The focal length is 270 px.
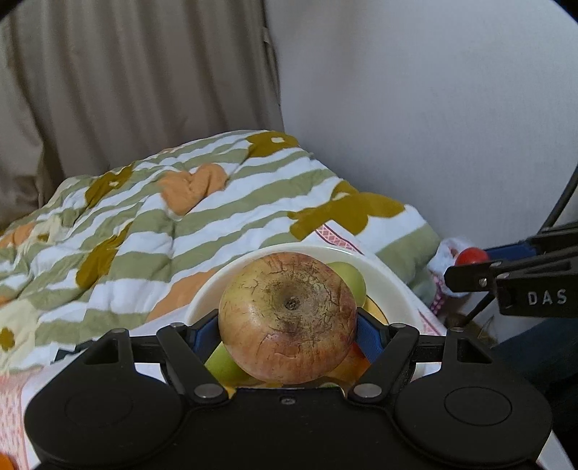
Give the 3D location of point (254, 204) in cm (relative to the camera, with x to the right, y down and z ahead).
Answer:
(-9.1, -12.1, 69.0)

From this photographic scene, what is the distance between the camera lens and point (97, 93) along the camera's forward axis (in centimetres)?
79.3

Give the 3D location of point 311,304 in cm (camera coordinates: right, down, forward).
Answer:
(1.0, 2.4, 12.3)

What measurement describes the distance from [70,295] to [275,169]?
0.672 m

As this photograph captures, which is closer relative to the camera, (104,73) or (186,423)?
(186,423)

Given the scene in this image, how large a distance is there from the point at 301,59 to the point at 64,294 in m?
1.097

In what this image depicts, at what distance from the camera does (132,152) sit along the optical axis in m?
1.068

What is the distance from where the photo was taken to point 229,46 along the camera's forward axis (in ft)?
3.120

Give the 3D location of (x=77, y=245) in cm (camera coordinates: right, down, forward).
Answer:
(-63.0, -1.9, 62.0)

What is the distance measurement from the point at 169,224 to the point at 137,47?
2.788ft

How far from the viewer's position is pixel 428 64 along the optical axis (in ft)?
1.514

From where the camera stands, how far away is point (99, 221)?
68.4 centimetres

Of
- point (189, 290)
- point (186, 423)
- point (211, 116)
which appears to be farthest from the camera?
point (211, 116)

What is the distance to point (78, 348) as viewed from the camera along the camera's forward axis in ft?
1.182

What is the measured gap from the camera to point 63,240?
65.3 centimetres

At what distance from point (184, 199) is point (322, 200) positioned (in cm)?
37.4

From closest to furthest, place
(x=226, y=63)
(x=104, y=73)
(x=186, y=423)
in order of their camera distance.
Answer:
(x=186, y=423) < (x=104, y=73) < (x=226, y=63)

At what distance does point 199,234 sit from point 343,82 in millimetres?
651

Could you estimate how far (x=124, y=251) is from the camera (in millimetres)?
526

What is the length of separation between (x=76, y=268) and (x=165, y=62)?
91.6 centimetres

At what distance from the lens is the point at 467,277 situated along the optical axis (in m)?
0.142

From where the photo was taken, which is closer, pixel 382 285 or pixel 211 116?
pixel 382 285

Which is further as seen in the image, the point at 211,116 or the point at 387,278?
the point at 211,116
